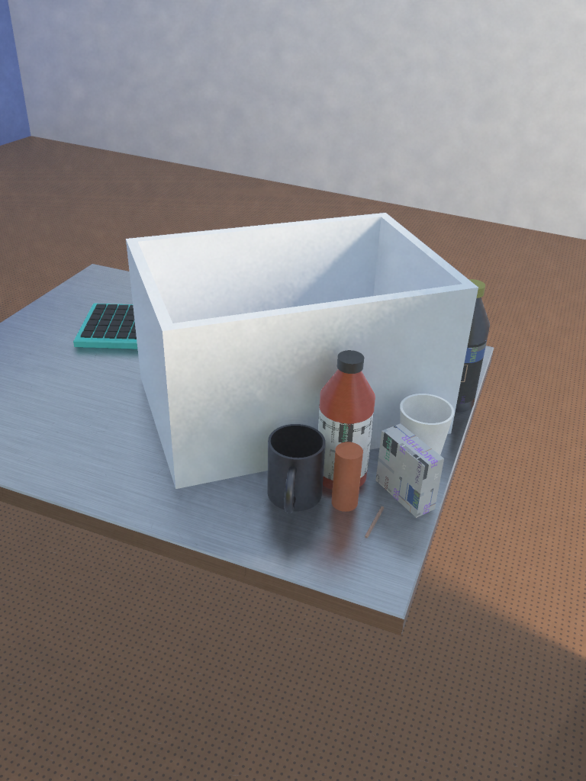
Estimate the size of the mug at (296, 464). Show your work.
Real size ≈ 10.2 cm
Edges: (295, 510), (297, 424)
Size in the image = √((297 - 295)² + (510 - 424)²) = 86 px
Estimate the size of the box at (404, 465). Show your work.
Real size ≈ 8.7 cm
Edges: (380, 444), (436, 493)
Size in the image = √((436 - 380)² + (493 - 444)²) = 74 px
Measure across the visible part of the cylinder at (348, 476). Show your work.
Real size ≈ 3.0 cm
Edges: (334, 475), (360, 477)
Size in the image = √((360 - 334)² + (477 - 475)²) = 26 px
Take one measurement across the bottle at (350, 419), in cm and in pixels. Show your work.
Real size ≈ 6.2 cm
Edges: (319, 418), (372, 421)
Size in the image = √((372 - 319)² + (421 - 418)²) = 53 px
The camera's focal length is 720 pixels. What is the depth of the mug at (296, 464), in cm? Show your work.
Depth = focal length × real size / size in the image = 720 × 10.2 / 86 = 85.4 cm
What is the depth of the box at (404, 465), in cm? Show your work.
Depth = focal length × real size / size in the image = 720 × 8.7 / 74 = 84.6 cm
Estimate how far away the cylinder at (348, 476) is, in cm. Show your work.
Depth = focal length × real size / size in the image = 720 × 3.0 / 26 = 83.1 cm
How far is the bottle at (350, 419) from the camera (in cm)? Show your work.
Depth = focal length × real size / size in the image = 720 × 6.2 / 53 = 84.2 cm
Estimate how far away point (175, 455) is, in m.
0.85
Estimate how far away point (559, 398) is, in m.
2.30
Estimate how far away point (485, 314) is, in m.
0.97
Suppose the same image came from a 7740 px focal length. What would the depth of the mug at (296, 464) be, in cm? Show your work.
Depth = focal length × real size / size in the image = 7740 × 10.2 / 86 = 918.0 cm
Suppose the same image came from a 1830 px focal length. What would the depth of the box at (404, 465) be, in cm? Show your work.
Depth = focal length × real size / size in the image = 1830 × 8.7 / 74 = 215.1 cm
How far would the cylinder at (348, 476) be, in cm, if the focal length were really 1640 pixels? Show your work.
Depth = focal length × real size / size in the image = 1640 × 3.0 / 26 = 189.2 cm
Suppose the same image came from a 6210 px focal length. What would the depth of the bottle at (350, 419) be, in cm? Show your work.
Depth = focal length × real size / size in the image = 6210 × 6.2 / 53 = 726.5 cm
